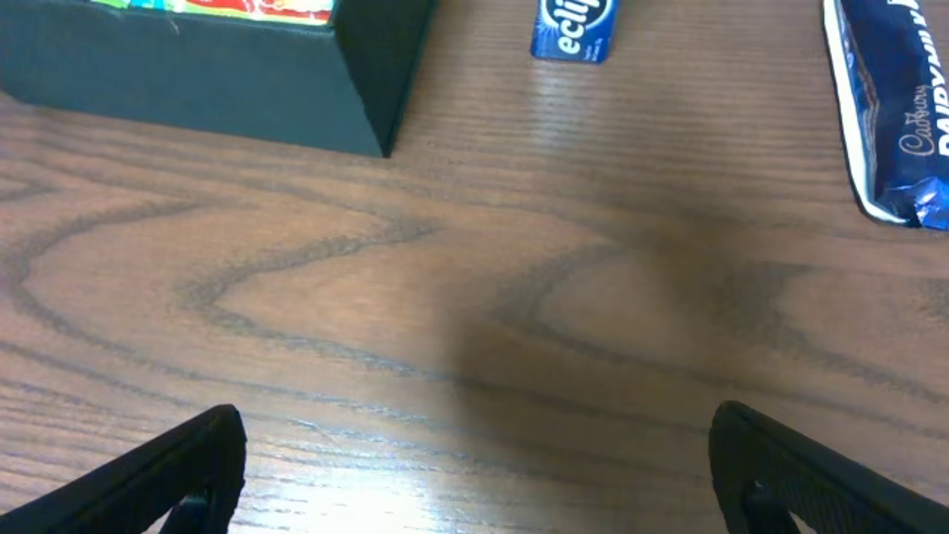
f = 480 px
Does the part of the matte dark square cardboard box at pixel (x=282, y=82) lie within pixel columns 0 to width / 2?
yes
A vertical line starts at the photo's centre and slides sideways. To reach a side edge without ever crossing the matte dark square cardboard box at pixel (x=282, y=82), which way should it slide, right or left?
right
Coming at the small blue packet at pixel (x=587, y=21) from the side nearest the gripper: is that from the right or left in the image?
left
